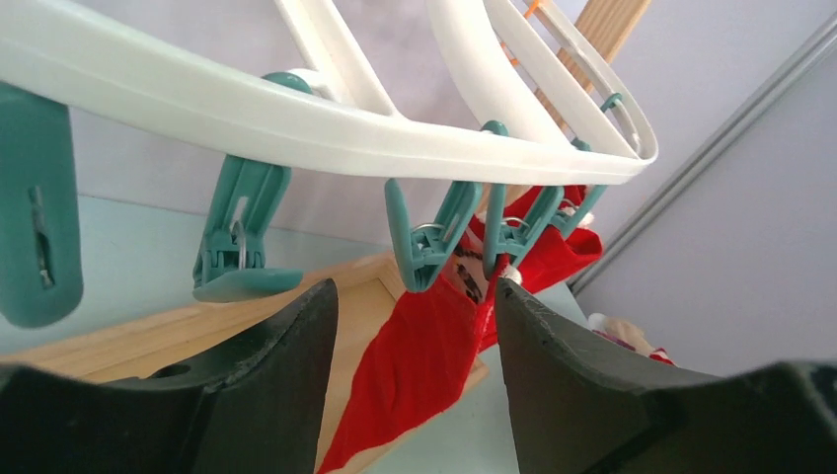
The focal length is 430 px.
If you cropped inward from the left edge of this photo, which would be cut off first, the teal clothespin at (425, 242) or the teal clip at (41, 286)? the teal clip
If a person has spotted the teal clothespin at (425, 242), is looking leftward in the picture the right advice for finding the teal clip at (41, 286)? yes
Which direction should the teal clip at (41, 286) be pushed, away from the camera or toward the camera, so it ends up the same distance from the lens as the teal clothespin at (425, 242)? away from the camera
